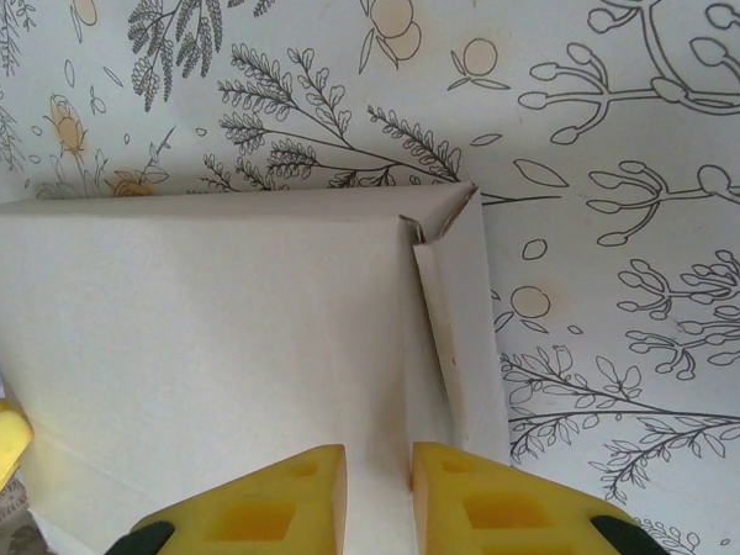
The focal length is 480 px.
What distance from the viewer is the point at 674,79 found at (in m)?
0.079

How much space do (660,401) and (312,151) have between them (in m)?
0.102

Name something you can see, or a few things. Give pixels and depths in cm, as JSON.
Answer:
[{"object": "box", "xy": [223, 322], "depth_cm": 11.1}]

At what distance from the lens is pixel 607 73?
0.084m

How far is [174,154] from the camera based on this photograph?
0.150 metres

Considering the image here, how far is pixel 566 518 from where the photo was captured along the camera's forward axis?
0.062 metres

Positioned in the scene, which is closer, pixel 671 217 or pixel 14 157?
pixel 671 217

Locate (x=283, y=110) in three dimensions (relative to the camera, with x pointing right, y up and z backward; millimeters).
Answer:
(-22, 42, -122)

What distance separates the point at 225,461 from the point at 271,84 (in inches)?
3.85

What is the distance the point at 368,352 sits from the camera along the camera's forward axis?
91mm

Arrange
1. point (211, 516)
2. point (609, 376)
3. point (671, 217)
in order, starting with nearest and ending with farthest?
1. point (211, 516)
2. point (671, 217)
3. point (609, 376)

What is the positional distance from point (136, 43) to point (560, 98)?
0.116m

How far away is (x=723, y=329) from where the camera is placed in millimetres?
94

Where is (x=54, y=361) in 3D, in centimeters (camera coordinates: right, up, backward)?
(-10.9, -2.9, -16.5)

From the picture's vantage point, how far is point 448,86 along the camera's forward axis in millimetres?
99

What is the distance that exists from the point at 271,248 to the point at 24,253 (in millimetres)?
109

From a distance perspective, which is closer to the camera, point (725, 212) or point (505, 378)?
point (725, 212)

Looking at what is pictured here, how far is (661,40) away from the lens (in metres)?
0.078
